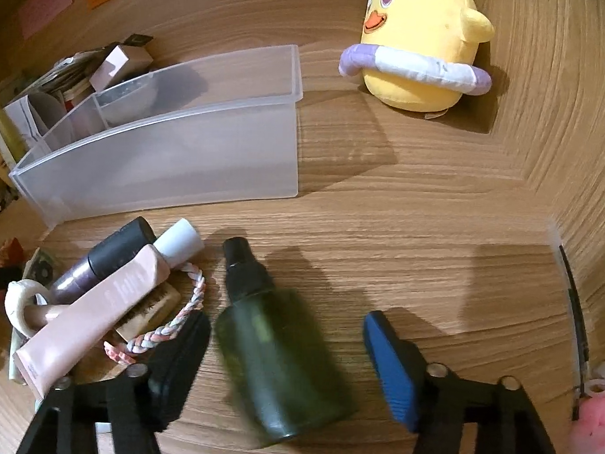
If the arm must stay on the far side of the beige tube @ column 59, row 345 from the dark green spray bottle @ column 290, row 387, which side of the beige tube should it be on, right or left?
a) right
b) left
-> b
If only the left half of the picture were kept, would the beige tube be cropped out?
a) yes
b) no
-> b
